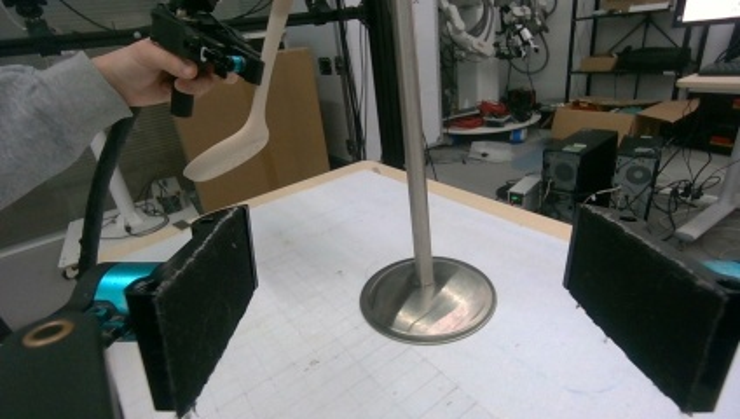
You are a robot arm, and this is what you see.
Which is farther away in this picture, the spot at <583, 123> or the spot at <688, 191>? Looks like the spot at <583, 123>.
How far away does the spot at <21, 81> sit from the point where this was shot? Looks like 36.8cm.
How far is the spot at <219, 341> from where the picture was taken? Roughly 8.0cm from the viewpoint.
